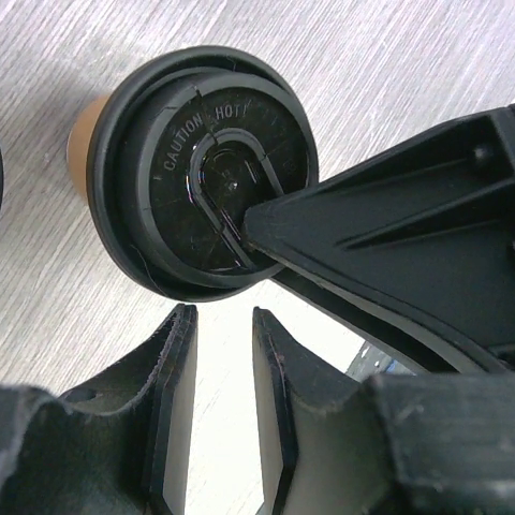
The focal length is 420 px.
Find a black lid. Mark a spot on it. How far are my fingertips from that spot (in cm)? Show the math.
Where the fingertips would meet: pixel (223, 311), depth ≈ 14.9 cm
Black lid: pixel (202, 138), depth ≈ 13.4 cm
Forward = object depth - fingertip depth = 13.4 - 14.9 = -1.5 cm
Right of the fingertips ≈ -0.6 cm
Down from the fingertips ≈ -5.7 cm
Straight-line distance = √(forward² + right² + down²) = √((-1.5)² + (-0.6)² + (-5.7)²) = 5.9 cm
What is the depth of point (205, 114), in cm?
13.2
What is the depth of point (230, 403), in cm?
32.1
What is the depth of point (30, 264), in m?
0.214
